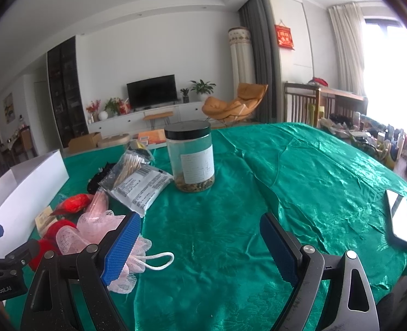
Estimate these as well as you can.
camera to the spot at pixel (341, 173) distance pls
(in centimetres) 33.8
camera to the spot at pixel (237, 29) distance pls
(in centimetres) 224.8
camera to the spot at pixel (297, 146) distance pls
(in centimetres) 49.7
camera to the spot at pixel (275, 77) distance pls
(in centimetres) 229.7
camera to the spot at pixel (305, 261) distance pls
(in centimetres) 5.9
